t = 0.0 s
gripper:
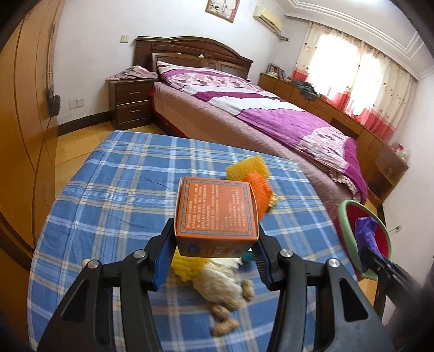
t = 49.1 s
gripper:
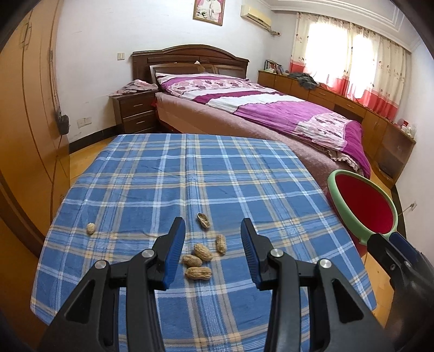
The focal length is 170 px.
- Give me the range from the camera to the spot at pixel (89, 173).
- 0.309 m.
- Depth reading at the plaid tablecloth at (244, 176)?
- 0.360 m.
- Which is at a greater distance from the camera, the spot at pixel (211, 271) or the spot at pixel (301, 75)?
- The spot at pixel (301, 75).
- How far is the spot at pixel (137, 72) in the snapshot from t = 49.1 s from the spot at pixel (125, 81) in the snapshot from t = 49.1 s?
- 0.176 m.
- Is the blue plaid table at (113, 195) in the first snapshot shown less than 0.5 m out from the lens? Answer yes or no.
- Yes.
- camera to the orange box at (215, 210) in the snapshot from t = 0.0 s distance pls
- 0.101 m.
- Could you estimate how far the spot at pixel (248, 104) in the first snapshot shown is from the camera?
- 1.183 m.
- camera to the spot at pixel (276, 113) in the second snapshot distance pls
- 0.915 m.
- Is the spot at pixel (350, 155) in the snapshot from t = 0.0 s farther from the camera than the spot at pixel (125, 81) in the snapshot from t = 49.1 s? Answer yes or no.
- No.
